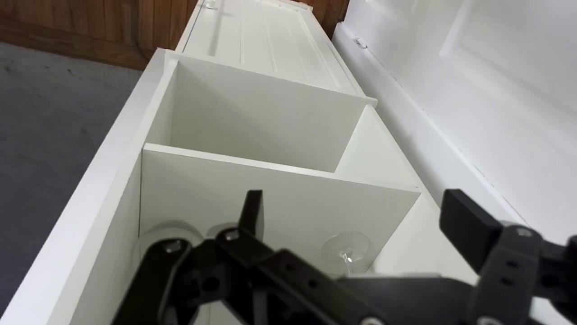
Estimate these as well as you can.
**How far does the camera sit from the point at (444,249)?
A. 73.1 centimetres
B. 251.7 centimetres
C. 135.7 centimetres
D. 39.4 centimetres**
D

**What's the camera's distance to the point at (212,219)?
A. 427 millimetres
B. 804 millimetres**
A

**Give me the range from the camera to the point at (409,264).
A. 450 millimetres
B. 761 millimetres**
A

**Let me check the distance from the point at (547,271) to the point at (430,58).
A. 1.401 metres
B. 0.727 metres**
B

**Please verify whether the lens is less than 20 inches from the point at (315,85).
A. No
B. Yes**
A

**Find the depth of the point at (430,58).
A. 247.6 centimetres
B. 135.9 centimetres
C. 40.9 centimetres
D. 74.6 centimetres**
D

